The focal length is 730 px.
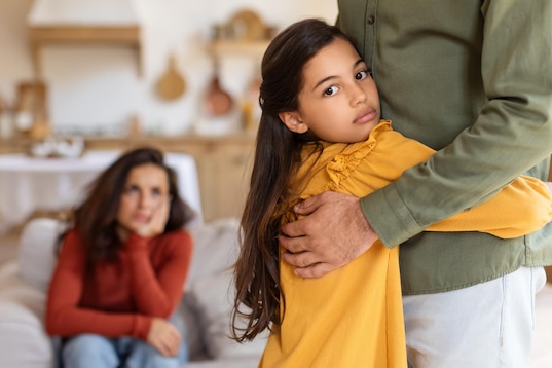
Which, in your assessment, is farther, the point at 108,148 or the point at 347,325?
the point at 108,148

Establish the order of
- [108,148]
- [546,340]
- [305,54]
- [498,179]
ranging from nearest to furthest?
[498,179] → [305,54] → [546,340] → [108,148]

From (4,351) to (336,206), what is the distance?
1.35 m

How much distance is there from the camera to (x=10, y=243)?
5.95 meters

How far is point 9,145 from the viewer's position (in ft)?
19.6

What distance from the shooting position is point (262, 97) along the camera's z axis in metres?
1.26

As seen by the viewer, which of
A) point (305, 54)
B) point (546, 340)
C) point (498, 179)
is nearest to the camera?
point (498, 179)

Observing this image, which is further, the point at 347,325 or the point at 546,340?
the point at 546,340

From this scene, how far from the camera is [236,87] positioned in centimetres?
669

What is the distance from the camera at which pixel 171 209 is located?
2582 millimetres

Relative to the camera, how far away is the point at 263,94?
126cm

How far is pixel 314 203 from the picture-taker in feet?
3.73

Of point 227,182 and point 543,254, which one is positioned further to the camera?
point 227,182

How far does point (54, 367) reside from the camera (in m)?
2.18

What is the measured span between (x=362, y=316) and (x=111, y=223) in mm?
1500

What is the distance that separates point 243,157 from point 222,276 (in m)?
3.62

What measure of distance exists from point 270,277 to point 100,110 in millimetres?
5588

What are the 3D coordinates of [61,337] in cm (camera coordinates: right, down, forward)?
(-68, 49, 230)

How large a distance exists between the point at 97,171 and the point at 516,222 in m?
3.78

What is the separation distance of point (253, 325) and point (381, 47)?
0.53m

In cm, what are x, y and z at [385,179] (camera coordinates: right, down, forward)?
(17, -1, 110)

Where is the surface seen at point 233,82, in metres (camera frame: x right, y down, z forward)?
(-0.39, -0.93, 6.69)

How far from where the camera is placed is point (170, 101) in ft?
21.7
